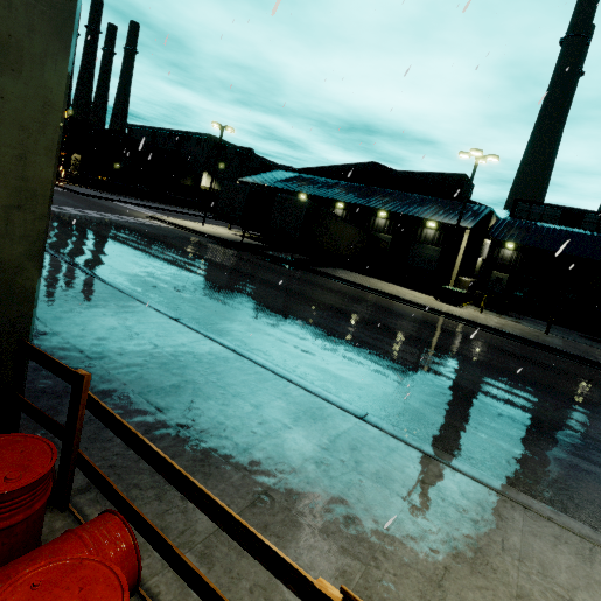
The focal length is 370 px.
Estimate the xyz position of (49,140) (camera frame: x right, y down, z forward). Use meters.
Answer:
(-2.25, -1.45, 3.39)

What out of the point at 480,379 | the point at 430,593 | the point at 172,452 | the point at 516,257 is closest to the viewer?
the point at 430,593

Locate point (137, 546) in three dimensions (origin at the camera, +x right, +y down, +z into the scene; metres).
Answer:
(-1.15, 1.74, 2.84)

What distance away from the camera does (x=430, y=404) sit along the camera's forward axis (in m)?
8.38

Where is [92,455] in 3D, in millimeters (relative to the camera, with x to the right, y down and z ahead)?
(-2231, 1661, 4264)

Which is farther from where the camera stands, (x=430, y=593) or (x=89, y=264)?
(x=89, y=264)

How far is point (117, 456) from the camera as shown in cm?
433

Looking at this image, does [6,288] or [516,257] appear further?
[516,257]

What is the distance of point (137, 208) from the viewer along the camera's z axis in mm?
42465

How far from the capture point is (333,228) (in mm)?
26848

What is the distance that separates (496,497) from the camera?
5156mm

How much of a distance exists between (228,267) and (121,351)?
41.5 ft

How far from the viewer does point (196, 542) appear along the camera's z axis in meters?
3.54

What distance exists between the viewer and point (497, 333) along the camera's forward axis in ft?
62.5

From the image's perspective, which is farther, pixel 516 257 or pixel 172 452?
pixel 516 257

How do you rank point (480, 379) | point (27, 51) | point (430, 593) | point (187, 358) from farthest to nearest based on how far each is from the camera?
point (480, 379), point (187, 358), point (430, 593), point (27, 51)

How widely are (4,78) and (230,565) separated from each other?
444 cm

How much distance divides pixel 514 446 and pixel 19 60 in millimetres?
9164

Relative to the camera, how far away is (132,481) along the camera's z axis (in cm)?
404

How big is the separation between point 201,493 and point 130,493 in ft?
5.86

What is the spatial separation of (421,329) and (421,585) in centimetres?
1297

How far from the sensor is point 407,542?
13.3 ft

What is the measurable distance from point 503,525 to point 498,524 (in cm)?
6
